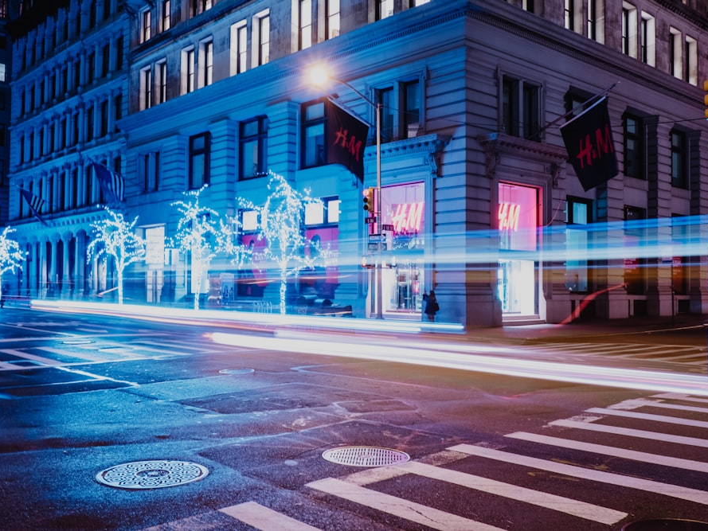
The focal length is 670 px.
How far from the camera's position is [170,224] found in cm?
4586

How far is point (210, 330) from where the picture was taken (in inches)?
1083

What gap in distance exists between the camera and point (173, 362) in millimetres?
16404

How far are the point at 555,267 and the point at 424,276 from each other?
22.9ft

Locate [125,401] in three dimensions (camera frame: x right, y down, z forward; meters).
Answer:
(-3.82, 2.28, 11.29)

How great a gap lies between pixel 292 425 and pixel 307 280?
2708 centimetres

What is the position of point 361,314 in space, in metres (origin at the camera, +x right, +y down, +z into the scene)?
(0.34, 2.31, 32.03)

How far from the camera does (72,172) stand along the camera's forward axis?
6223cm

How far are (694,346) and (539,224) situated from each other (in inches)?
452

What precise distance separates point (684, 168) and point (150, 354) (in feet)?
122

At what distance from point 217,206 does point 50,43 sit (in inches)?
1498

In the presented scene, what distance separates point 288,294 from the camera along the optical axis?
121 ft

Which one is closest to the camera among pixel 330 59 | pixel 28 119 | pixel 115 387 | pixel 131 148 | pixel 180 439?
pixel 180 439

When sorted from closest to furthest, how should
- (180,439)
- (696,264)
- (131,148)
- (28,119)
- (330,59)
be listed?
(180,439), (330,59), (696,264), (131,148), (28,119)

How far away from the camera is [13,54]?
74121 mm

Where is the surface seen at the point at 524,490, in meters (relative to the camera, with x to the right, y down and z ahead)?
(1.65, 2.18, 6.50)

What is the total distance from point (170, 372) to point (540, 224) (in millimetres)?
22022

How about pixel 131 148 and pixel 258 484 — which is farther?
pixel 131 148

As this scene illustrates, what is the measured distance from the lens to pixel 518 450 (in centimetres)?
809

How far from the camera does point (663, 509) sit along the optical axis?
19.6 feet

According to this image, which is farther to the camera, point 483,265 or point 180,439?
point 483,265

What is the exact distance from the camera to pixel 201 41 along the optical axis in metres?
44.2

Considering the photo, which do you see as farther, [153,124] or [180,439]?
[153,124]
